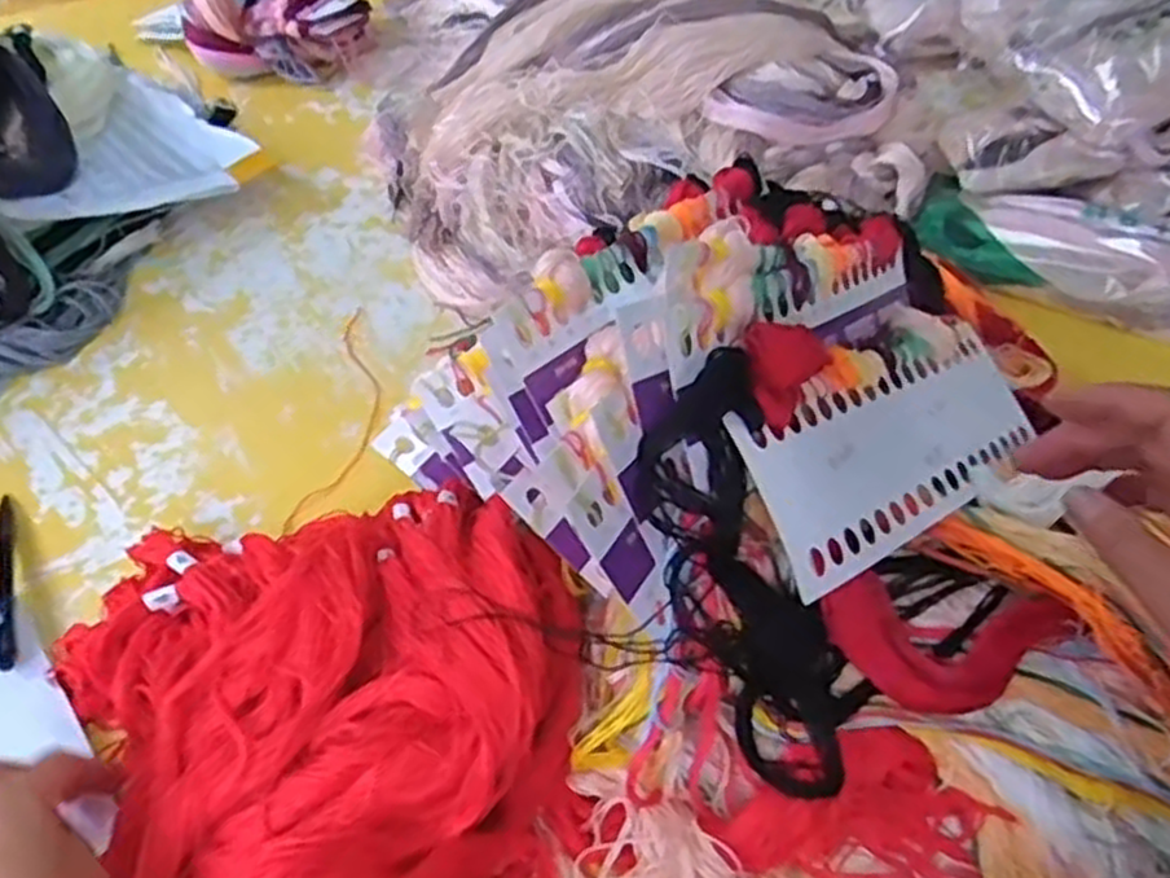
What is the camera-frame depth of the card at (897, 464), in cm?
46.1
